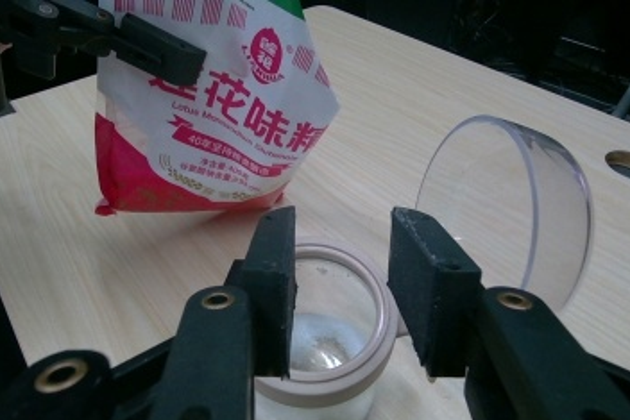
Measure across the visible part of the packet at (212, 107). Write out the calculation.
Real size ≈ 13.9 cm
Endpoints: (99, 107), (337, 107)
Size in pixels = 337 − 99 = 238 px
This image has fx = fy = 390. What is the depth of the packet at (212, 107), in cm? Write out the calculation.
Depth = focal length × real size / size in pixels = 390 × 13.9 / 238 = 22.8 cm
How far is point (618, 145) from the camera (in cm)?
41.4
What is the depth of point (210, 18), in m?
0.19
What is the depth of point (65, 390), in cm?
5.4
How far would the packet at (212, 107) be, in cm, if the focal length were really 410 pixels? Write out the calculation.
Depth = focal length × real size / size in pixels = 410 × 13.9 / 238 = 23.9 cm
